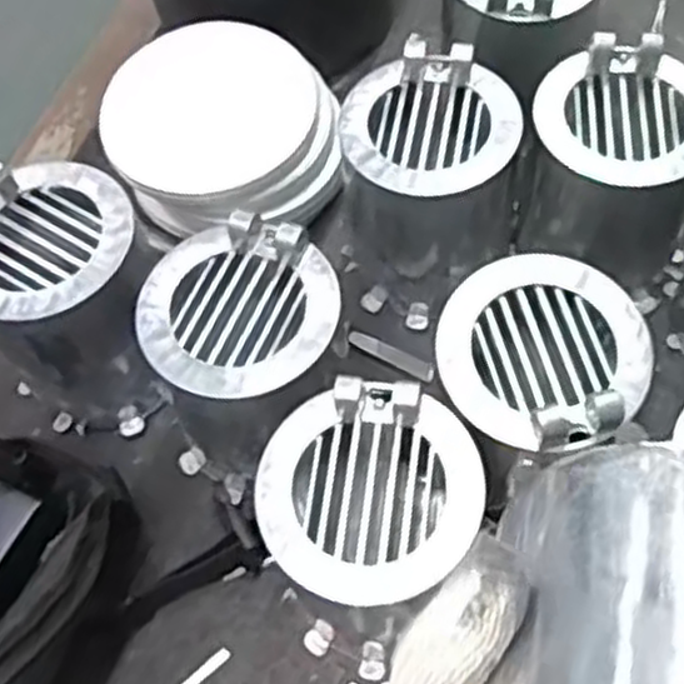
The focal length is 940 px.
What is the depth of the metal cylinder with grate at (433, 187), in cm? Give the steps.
Edge pixels: (417, 34), (417, 302)
True span ≈ 13.8 cm
Span in the image = 302 - 34 = 268 px
Depth = focal length · true span / span in the image = 940 · 13.8 / 268 = 48.4 cm
